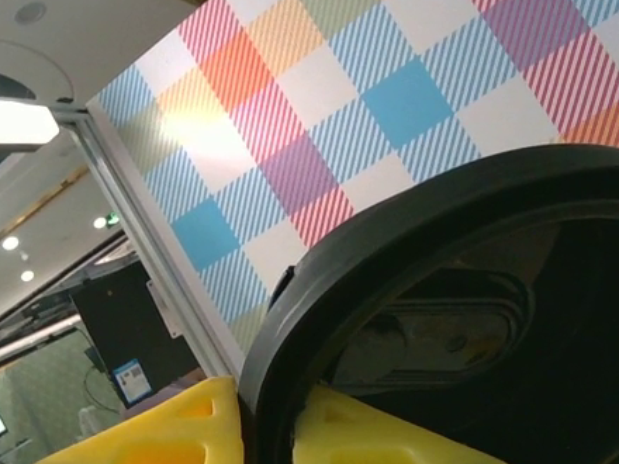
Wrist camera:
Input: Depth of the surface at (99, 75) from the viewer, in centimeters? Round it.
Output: 314 centimeters from the camera.
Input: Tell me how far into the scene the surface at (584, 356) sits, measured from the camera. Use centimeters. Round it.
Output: I'd say 13 centimeters.
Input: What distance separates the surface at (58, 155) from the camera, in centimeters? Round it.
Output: About 403 centimeters.
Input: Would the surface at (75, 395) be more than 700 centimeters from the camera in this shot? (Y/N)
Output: N.
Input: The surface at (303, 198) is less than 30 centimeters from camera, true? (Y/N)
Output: N.
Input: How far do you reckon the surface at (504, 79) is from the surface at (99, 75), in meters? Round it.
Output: Approximately 2.96 meters.
